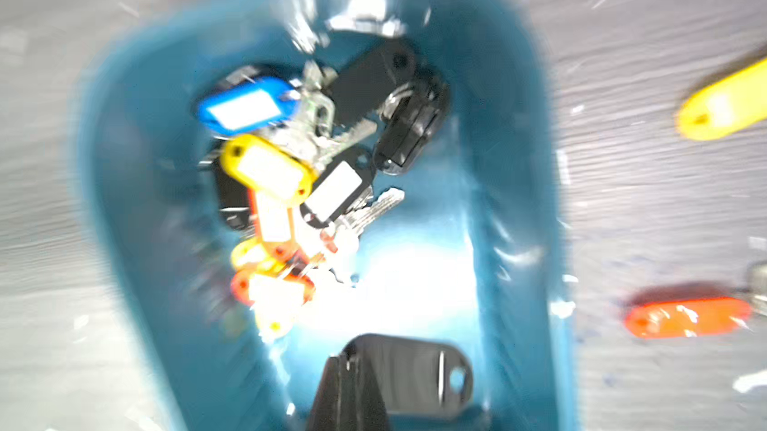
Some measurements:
If the arm reached for the image centre instead of the yellow-tagged key located at (254, 160), which way would it be off from the yellow-tagged key located at (254, 160), right or left? Answer: right
Keeping the yellow-tagged key located at (254, 160) visible while masking the black-tagged key located at (420, 113), from which side of the image should a card slide in: right or left? Answer: right
